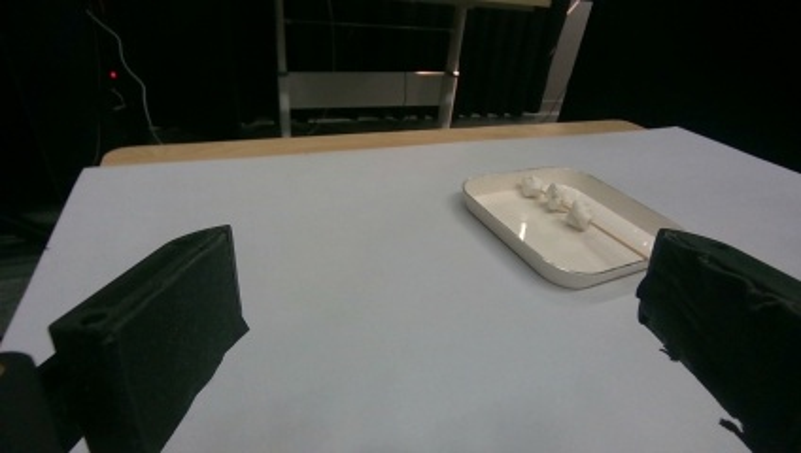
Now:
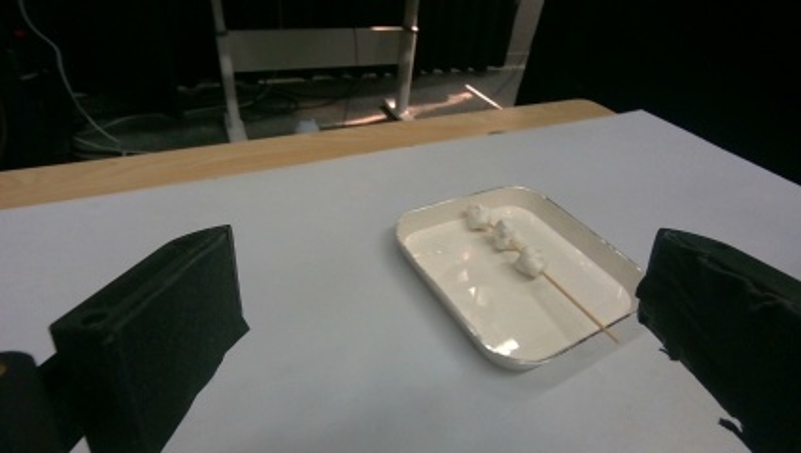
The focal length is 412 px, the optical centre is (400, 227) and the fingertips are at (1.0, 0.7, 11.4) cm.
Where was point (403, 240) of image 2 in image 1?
[471, 195]
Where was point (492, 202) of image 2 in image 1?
[543, 178]
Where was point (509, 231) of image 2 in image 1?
[560, 192]
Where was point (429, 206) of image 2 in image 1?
[491, 175]
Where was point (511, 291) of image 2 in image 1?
[563, 239]
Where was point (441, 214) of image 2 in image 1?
[500, 182]
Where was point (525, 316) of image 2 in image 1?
[578, 256]
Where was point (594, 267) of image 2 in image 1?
[634, 227]
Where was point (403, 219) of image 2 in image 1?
[469, 183]
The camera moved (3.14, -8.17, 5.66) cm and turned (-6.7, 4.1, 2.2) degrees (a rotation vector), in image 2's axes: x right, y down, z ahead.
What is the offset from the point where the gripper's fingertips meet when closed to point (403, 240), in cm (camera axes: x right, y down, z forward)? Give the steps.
Match in image 1: (471, 195)
Lens distortion: small
Without the rotation = (471, 195) rotated by (6.7, -4.1, -2.2) degrees = (440, 144)
Disparity in y = 144 − 240 = -96 px
Pixels from centre = 144 − 227 = -83 px
Depth = (focal length × move down − pixels from centre × move ahead) / disparity = (412 × (-8.17) − (-83) × 5.66) / (-96) = (-3366.04 − (-469.78)) / (-96) = -2896.26 / (-96) = 30.2 cm
Right of the camera = (x − centre x) × depth / focal length = (403 − 400) × 30.2 / 412 = 0.2 cm
Down from the camera = (y − centre y) × depth / focal length = (240 − 227) × 30.2 / 412 = 1.0 cm
From the fingertips = (right, down, depth) − fingertips = (0.2, 1.0, 30.2) − (1.0, 0.7, 11.4) = (-0.8, 0.3, 18.8) cm
Between the fingers? no
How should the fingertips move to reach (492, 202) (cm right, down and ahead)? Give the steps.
Match in image 1: (543, 178)
Lens distortion: small
Without the rotation = (543, 178) rotated by (6.7, -4.1, -2.2) degrees = (510, 125)
Disparity in y = 125 − 202 = -77 px
Pixels from centre = 125 − 227 = -102 px
Depth = (focal length × move down − pixels from centre × move ahead) / disparity = (412 × (-8.17) − (-102) × 5.66) / (-77) = (-3366.04 − (-577.32)) / (-77) = -2788.72 / (-77) = 36.2 cm
Right of the camera = (x − centre x) × depth / focal length = (492 − 400) × 36.2 / 412 = 8.1 cm
Down from the camera = (y − centre y) × depth / focal length = (202 − 227) × 36.2 / 412 = -2.2 cm
From the fingertips = (right, down, depth) − fingertips = (8.1, -2.2, 36.2) − (1.0, 0.7, 11.4) = (7.1, -2.9, 24.8) cm
Between the fingers? no
